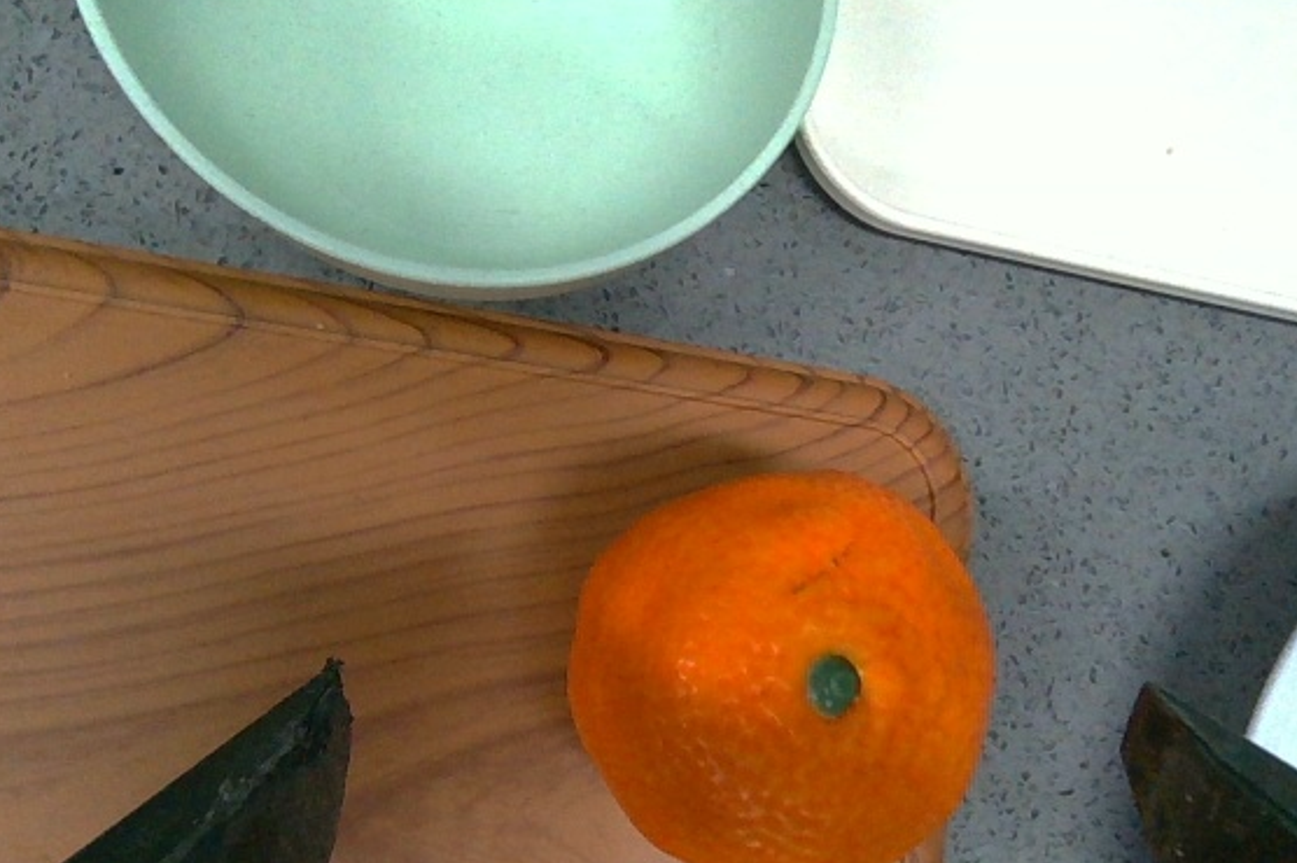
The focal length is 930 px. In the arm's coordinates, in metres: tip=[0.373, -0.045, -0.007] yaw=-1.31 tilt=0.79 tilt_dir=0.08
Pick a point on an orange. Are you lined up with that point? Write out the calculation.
Orange: at (782, 677)
Spot straight below the gripper: (667, 728)
Error right in the image ≈ 0.017 m
Error up in the image ≈ 0.008 m
Image right, in the arm's axes = (cos(yaw), sin(yaw)) = (cos(-1.31), sin(-1.31)) = (0.258, -0.966)
Image up, in the arm's axes = (-sin(yaw), cos(yaw)) = (0.966, 0.258)
Move = error right * image right + error up * image up = 0.017 * (0.258, -0.966) + 0.008 * (0.966, 0.258) = (0.012, -0.014) m
New position = tip + move = (0.373, -0.045) + (0.012, -0.014) = (0.385, -0.059) m
Distance to move = sqrt(0.012^2 + (-0.014)^2) = 0.018 m
Lined up (within 0.02 m)? 0.018 < 0.02, so yes
